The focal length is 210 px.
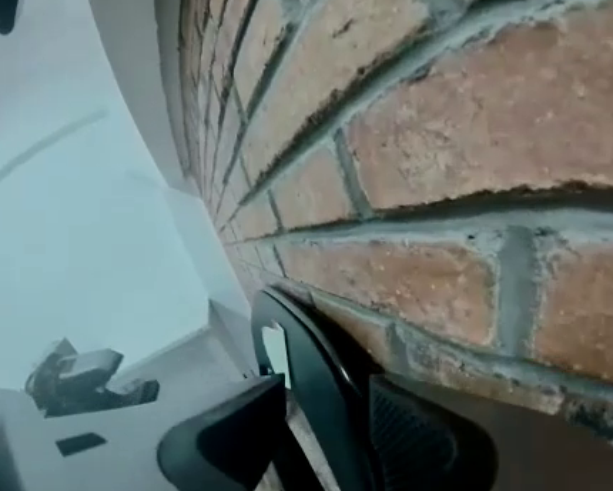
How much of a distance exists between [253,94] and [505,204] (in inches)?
6.99

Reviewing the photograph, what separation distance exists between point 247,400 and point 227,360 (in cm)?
87.2

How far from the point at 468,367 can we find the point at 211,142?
0.44 m

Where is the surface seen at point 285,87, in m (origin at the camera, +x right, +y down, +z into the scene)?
(-0.013, -0.092, 0.113)

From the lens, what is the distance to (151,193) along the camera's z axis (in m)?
1.04

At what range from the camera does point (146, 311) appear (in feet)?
3.33

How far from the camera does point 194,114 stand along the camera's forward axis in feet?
1.37

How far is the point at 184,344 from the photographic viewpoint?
0.69 m

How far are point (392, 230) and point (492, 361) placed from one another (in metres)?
0.07

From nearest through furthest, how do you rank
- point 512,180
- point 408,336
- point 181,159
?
point 512,180 → point 408,336 → point 181,159

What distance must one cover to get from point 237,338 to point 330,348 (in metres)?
1.25

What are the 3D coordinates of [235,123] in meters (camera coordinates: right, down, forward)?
(-0.074, -0.128, 0.208)

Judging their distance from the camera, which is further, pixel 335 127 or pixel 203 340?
pixel 203 340

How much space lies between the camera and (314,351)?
0.14 metres

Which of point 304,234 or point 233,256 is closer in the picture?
point 304,234

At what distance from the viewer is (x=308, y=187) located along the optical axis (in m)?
0.14

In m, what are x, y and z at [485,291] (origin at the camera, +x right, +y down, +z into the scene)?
(0.059, 0.014, 0.057)

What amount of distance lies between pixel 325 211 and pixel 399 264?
5.6cm

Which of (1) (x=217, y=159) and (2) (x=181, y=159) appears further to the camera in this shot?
(2) (x=181, y=159)

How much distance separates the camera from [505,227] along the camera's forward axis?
0.05 metres

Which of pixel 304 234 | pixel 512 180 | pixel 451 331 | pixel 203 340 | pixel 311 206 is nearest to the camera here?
pixel 512 180

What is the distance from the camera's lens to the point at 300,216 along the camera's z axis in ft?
0.53

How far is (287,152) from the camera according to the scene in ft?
0.46
